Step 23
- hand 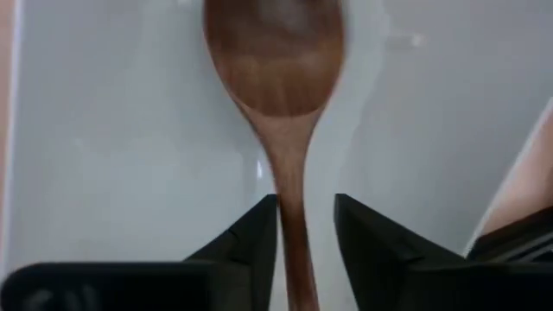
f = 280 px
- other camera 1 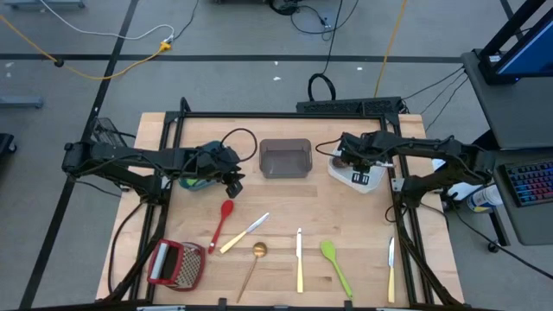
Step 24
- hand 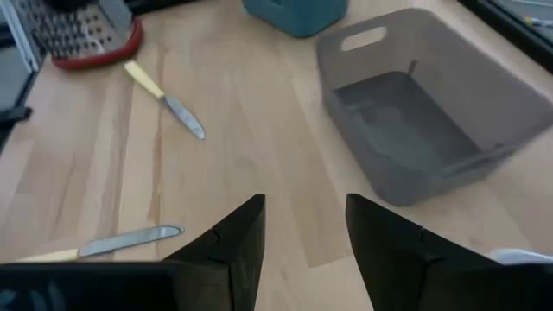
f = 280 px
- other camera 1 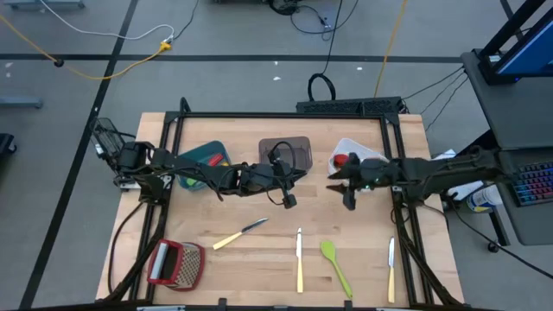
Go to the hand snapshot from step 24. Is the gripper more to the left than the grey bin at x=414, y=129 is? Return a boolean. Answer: true
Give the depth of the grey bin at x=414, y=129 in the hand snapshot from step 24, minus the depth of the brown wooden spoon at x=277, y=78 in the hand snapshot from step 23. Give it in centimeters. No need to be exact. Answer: 22 cm
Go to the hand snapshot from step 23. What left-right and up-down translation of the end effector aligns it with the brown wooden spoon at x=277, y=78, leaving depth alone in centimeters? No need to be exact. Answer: left: 1 cm and up: 5 cm
